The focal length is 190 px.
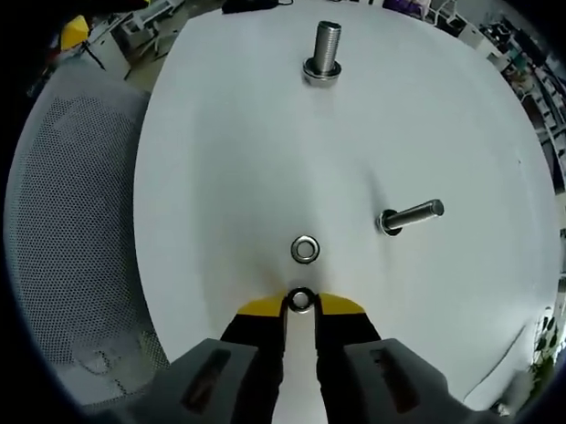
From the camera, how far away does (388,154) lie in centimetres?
14.1

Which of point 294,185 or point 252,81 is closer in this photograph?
point 294,185

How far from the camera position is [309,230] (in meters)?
0.132

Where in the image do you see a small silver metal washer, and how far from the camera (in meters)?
[302,299], 0.122 meters

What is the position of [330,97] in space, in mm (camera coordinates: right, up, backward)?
(43, 108, -154)

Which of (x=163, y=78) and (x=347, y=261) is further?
(x=163, y=78)

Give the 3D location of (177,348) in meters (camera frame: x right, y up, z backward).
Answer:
(-0.093, -0.117, -0.116)

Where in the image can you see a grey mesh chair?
(70, 231)

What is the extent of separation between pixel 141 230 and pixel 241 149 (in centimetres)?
11.3

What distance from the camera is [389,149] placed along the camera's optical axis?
0.142 metres

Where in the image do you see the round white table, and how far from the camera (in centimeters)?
(216, 176), 14.2 centimeters

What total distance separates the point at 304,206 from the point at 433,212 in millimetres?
85

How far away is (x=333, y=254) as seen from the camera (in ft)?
0.421

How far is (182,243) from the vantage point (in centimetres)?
13.3

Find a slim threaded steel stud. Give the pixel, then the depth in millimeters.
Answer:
(412, 215), 89 millimeters

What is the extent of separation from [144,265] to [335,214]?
0.164 m

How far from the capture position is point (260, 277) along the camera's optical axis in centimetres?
12.7

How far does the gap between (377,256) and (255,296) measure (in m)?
0.092

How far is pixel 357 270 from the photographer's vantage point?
4.94 inches

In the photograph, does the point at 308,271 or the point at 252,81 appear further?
the point at 252,81

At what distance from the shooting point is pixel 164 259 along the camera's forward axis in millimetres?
131
